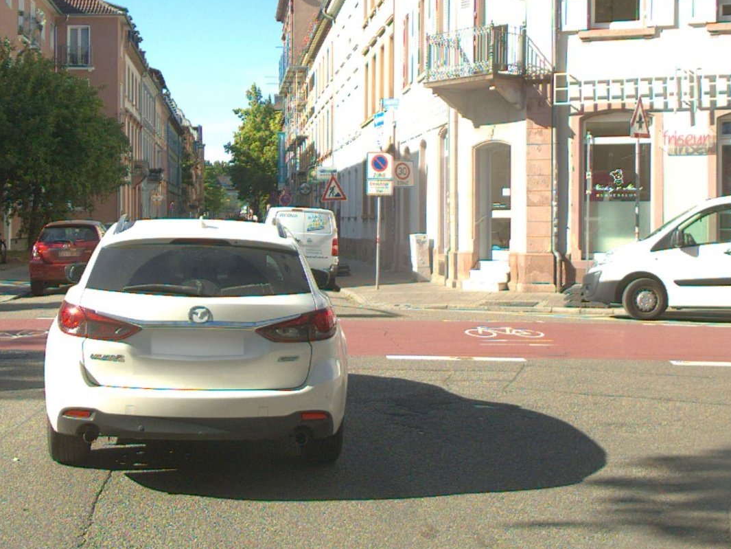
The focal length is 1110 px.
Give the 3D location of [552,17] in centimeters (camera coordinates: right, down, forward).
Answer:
(382, -501, 2280)

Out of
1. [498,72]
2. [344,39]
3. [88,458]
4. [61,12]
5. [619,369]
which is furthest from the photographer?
[61,12]

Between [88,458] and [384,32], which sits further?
[384,32]

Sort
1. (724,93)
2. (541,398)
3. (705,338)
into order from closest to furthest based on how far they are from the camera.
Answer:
(541,398)
(705,338)
(724,93)

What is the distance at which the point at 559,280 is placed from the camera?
23.0m

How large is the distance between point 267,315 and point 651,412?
4201 millimetres

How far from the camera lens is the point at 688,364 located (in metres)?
11.9

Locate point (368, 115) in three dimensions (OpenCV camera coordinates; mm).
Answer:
(119, -5800, 42204)

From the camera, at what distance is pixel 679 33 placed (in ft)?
72.3

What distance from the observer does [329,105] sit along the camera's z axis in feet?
188

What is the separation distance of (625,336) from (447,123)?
12.7m

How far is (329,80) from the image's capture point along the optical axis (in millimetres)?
57046

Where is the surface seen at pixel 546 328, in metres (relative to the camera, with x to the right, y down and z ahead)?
(2.40, 0.67, 15.06)

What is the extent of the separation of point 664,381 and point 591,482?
4247 millimetres

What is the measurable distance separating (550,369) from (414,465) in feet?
14.9

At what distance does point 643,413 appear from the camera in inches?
354

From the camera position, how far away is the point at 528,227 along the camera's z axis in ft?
75.9

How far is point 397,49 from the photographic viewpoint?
33.1 meters

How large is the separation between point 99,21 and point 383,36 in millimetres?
28800

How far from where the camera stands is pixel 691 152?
22269 mm

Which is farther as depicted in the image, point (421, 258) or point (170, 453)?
point (421, 258)

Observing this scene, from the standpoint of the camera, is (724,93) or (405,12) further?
(405,12)

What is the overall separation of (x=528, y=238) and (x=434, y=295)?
223 centimetres
